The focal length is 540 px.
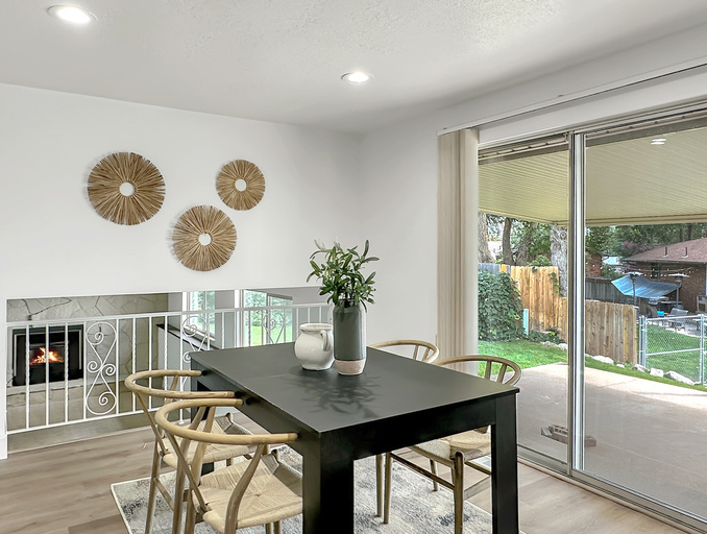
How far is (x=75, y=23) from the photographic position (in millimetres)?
2436

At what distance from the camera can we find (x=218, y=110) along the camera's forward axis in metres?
4.00

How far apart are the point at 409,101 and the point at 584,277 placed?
1.69 metres

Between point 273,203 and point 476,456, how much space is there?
2.81 meters

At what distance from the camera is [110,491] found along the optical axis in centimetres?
298

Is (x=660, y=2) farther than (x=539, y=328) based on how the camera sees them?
No

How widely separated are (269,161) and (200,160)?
0.58 meters

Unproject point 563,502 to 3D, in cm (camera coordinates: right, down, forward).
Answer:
(110, 124, 284)

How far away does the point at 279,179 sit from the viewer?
450 cm

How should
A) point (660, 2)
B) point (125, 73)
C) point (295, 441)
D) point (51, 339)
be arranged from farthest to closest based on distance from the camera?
point (51, 339) > point (125, 73) > point (660, 2) > point (295, 441)

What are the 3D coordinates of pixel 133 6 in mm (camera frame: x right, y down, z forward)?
(-935, -1108, 2280)

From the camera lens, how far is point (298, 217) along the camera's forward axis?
181 inches

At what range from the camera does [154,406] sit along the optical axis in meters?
4.56

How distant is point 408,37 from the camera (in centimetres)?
263

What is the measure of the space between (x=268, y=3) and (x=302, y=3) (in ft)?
0.48

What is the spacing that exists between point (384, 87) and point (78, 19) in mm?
1760

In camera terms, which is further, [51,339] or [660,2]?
[51,339]

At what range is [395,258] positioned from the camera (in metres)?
4.45

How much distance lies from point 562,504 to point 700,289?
1288mm

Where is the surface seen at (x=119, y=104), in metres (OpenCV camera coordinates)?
(-1.64, -1.14, 3.76)

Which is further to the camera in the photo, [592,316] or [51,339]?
[51,339]

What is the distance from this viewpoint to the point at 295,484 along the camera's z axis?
2.00m

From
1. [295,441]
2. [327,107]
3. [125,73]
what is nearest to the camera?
[295,441]
